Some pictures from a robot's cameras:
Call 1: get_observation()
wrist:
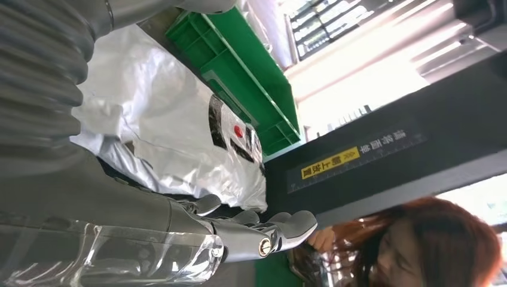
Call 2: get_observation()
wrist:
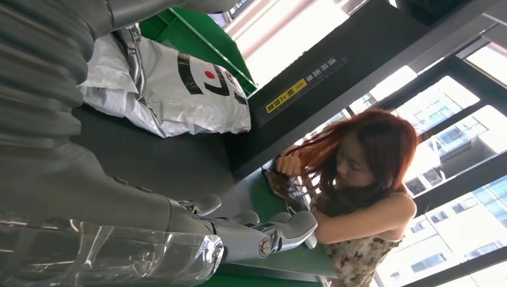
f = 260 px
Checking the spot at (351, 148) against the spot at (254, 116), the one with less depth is the spot at (254, 116).
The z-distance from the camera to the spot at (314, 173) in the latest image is 34.0 inches.
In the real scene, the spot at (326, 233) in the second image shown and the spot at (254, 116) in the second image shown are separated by 16.3 inches, point to point.
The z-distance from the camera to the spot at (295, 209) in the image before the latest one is 14.8 inches.
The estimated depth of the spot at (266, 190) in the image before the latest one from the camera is 16.9 inches.
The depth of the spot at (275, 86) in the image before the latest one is 28.8 inches.
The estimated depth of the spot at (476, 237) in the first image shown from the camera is 19.8 inches.
